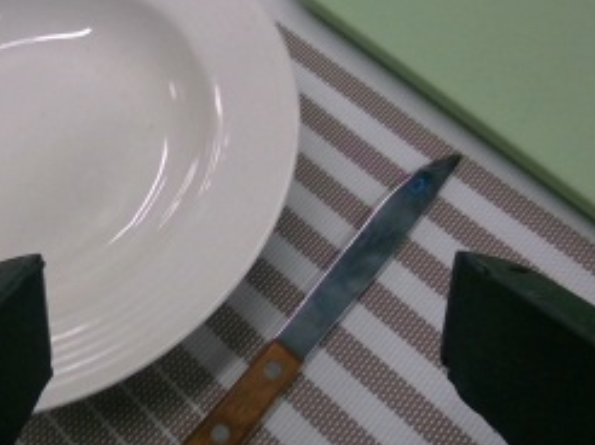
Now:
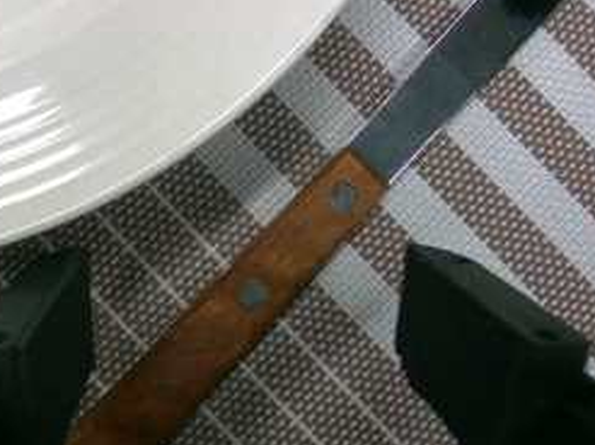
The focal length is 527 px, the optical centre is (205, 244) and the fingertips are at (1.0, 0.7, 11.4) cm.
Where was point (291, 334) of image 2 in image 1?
out of view
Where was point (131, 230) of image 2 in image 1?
[145, 397]
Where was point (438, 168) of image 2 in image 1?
[339, 348]
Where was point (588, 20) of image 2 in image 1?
[421, 253]
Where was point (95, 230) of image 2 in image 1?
[122, 397]
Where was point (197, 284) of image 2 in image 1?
[187, 431]
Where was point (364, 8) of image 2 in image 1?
[283, 254]
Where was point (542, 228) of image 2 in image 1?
[413, 384]
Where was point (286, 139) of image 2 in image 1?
[240, 334]
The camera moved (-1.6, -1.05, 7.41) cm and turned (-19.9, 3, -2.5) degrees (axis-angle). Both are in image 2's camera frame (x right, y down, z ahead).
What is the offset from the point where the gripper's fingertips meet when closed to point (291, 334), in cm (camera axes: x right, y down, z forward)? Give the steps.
Match in image 1: out of view, so can't triangulate
Depth by eye ~ 12.0 cm
Right of the camera = (x - centre x) * depth / focal length = (291 - 205) * 12.0 / 527 = 2.0 cm
Down from the camera = (y - centre y) * depth / focal length = (334 - 244) * 12.0 / 527 = 2.0 cm
Offset = (right, down, depth) - fingertips = (2.0, 2.0, 12.0) - (1.0, 0.7, 11.4) = (1.0, 1.3, 0.6) cm
Would the fingertips close on that exact spot? maybe
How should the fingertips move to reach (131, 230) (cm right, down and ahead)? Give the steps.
Match in image 1: (145, 397)
Lens distortion: small
Corrected for the turn = (145, 397) rotated by (19.9, -3, 2.5) degrees = (117, 207)
Disparity in y = 207 - 230 = -23 px
Pixels from centre = 207 - 244 = -37 px
Depth = (focal length * move down - pixels from centre * move ahead) / disparity = (527 * (-1.05) - (-37) * 7.41) / (-23) = (-553.35 - (-274.17)) / (-23) = -279.18 / (-23) = 12.1 cm
Right of the camera = (x - centre x) * depth / focal length = (131 - 205) * 12.1 / 527 = -1.7 cm
Down from the camera = (y - centre y) * depth / focal length = (230 - 244) * 12.1 / 527 = -0.3 cm
Offset = (right, down, depth) - fingertips = (-1.7, -0.3, 12.1) - (1.0, 0.7, 11.4) = (-2.7, -1.0, 0.7) cm
Would the fingertips close on that exact spot? maybe
